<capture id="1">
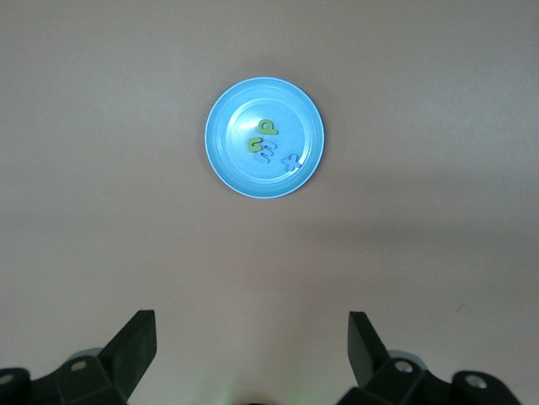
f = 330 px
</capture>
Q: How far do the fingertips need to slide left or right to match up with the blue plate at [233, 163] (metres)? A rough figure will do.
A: left by 0.06
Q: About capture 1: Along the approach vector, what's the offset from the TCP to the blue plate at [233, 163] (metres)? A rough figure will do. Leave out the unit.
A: 0.42
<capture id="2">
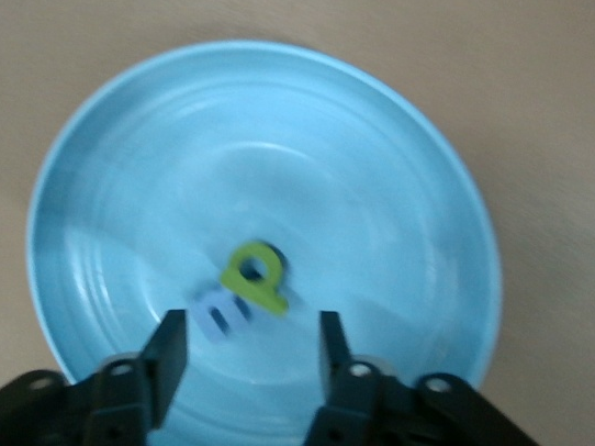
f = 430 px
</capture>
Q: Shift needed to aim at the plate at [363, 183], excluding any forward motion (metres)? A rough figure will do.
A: right by 0.05, then up by 0.06
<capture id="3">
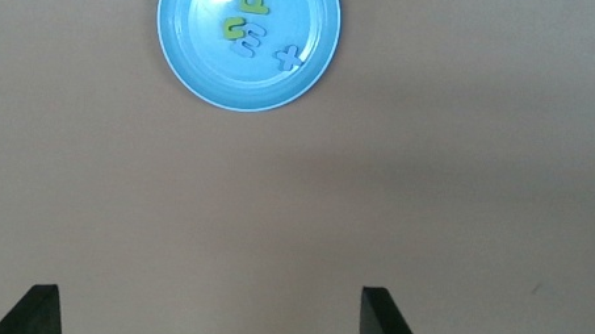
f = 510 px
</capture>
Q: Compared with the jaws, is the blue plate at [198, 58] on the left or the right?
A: left
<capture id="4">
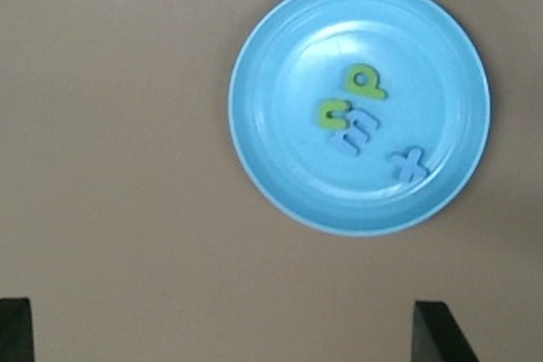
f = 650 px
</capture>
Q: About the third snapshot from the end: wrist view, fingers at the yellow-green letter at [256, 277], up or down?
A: up
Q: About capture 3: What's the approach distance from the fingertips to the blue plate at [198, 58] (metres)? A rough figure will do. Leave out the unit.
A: 0.43
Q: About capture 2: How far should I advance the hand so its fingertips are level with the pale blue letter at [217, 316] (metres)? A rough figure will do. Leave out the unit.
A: 0.04
